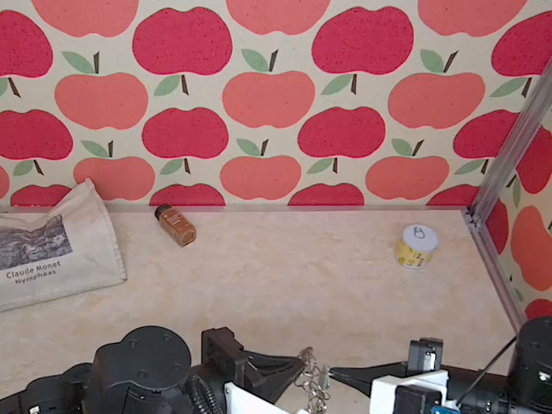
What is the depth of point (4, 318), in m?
1.053
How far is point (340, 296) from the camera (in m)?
1.089
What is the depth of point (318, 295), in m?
1.088
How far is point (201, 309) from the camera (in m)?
1.069
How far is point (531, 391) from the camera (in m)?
0.413
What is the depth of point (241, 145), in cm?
116.0
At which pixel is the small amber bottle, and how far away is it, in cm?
(175, 224), 116.1 cm
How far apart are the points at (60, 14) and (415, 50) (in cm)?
66.6
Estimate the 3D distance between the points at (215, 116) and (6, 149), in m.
0.471
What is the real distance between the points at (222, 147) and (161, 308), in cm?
38.5
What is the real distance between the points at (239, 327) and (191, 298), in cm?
11.8
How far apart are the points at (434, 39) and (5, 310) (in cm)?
98.1
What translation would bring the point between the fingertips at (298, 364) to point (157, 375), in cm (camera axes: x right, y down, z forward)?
-13.3, -2.4, -16.0
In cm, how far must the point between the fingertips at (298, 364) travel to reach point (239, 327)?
49.9
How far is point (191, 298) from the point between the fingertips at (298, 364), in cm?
55.1
